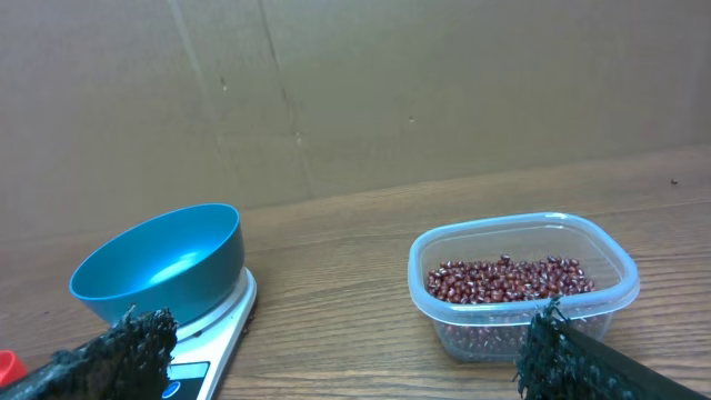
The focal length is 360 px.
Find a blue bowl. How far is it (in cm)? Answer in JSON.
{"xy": [169, 265], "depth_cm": 44.2}
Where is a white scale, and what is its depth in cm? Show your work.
Position in the image: (208, 338)
Edges: (187, 324), (234, 348)
Size in pixels = √((234 − 187)² + (348 − 324)²) = 53 px
Actual size ≈ 5.2 cm
Depth = focal length × actual size / size in pixels = 360 × 5.2 / 53 = 35.3 cm
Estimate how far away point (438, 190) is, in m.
0.58
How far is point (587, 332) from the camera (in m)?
0.25
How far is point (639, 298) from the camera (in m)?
0.31
